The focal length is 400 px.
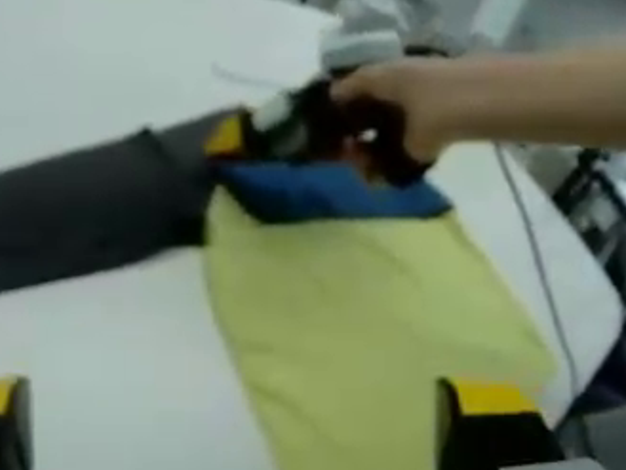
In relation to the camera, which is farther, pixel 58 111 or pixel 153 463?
pixel 58 111

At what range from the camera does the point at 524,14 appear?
4.232 meters

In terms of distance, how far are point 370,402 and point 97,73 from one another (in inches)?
17.54

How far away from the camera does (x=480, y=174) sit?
708 mm

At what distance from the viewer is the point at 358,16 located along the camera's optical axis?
28.1 cm

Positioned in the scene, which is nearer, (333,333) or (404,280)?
(333,333)

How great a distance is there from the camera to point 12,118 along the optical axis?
28.9cm

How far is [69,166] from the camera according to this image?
285mm

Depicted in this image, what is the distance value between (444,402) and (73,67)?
0.489 metres

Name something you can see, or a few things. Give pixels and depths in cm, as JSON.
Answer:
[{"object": "yellow garment", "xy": [368, 320], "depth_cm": 32.3}]

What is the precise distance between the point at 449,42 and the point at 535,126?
3613 millimetres

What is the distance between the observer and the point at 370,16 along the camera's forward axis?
11.00 inches

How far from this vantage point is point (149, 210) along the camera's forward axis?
0.295m

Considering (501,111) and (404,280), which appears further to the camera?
(404,280)

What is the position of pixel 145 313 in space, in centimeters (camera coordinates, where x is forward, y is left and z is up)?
(24.1, 10.6, -5.2)

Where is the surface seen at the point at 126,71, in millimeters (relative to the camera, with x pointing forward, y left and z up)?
(429, 223, 202)

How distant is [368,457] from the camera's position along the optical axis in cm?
24.1

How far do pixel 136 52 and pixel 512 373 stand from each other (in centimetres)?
60.2
